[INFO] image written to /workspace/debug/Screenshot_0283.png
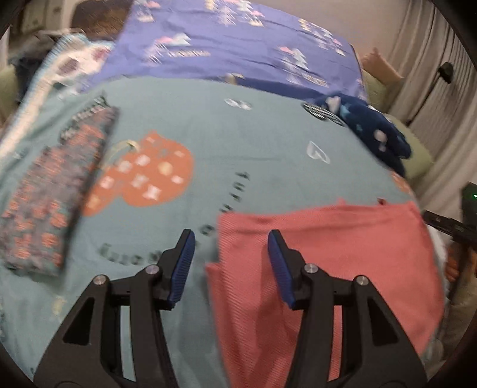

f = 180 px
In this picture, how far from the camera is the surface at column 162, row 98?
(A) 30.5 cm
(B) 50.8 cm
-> A
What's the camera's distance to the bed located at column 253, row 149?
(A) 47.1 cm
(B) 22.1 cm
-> B
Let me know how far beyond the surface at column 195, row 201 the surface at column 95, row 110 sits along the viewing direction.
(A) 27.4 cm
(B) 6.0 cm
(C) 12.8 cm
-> C
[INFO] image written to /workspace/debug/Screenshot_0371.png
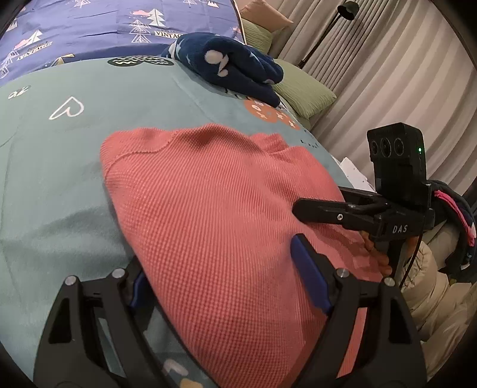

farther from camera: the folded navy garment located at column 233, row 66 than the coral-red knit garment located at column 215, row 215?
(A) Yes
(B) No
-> A
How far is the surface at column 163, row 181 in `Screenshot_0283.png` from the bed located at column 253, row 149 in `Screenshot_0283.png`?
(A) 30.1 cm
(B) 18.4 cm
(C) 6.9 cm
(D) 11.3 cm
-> D
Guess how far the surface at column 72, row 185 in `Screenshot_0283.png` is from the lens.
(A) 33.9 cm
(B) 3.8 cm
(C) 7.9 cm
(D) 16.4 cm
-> D
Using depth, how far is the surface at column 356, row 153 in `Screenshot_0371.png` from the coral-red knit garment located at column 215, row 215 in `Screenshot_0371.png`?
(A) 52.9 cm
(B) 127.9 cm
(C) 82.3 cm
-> B
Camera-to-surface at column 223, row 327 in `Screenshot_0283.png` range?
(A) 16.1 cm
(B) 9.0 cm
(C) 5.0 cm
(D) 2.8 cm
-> B
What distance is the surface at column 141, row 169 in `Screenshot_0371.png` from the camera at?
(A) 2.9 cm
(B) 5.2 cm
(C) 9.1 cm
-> C
